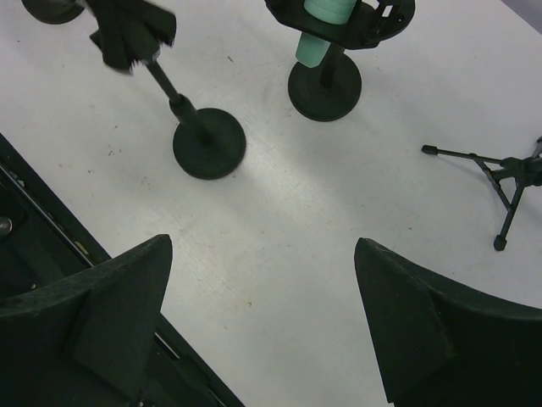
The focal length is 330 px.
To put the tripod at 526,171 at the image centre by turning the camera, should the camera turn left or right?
right

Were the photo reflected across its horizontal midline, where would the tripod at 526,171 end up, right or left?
right

